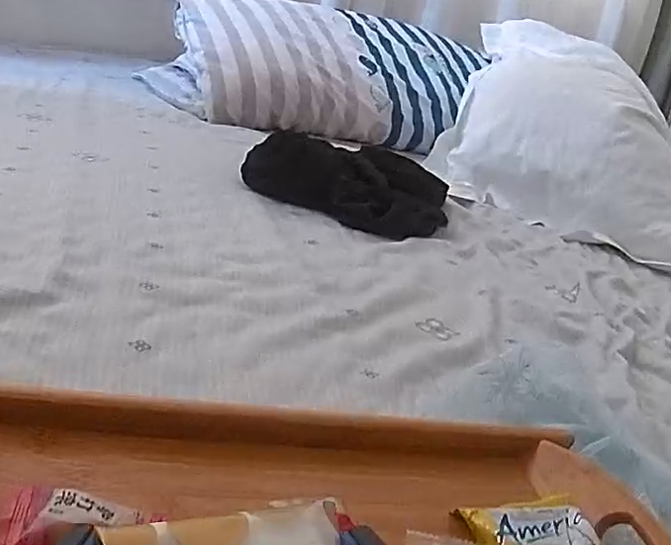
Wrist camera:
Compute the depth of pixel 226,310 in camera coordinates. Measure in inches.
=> I'd say 20.8in.
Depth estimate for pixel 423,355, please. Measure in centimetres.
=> Roughly 53.9cm from the viewpoint.
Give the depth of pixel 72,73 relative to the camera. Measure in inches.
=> Around 49.1in.
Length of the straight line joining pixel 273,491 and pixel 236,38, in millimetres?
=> Just about 968mm.
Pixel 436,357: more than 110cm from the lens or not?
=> no
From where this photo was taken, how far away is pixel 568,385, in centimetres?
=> Estimated at 49.2cm.
